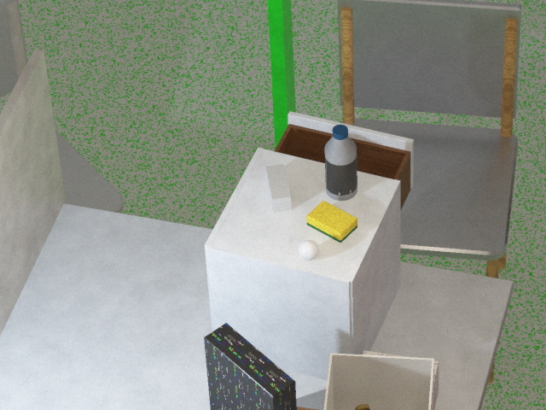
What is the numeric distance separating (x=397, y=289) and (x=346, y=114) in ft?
2.780

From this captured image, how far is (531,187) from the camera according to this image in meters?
5.928

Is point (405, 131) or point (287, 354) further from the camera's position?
point (405, 131)

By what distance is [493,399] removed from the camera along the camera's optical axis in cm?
542.4

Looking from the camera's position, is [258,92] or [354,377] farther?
[258,92]

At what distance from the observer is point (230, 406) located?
4293mm

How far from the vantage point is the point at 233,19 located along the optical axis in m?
6.456

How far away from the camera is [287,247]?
14.323 ft

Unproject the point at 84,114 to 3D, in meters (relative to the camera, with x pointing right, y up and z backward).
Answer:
(-0.518, 0.249, -6.197)

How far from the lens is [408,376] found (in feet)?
14.325

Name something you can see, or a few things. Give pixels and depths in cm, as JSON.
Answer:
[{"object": "ball", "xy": [308, 249], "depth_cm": 431.0}, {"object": "bottle", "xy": [340, 165], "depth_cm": 438.0}]

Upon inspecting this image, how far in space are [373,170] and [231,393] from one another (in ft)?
2.137

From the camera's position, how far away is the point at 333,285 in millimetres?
4316

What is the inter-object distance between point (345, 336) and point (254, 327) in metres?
0.198

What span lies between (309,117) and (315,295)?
456 millimetres

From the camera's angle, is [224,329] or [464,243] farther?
[464,243]

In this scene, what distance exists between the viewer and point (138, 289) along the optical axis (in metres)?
4.721

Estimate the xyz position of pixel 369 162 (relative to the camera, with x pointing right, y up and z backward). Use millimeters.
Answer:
(199, 87, -4650)
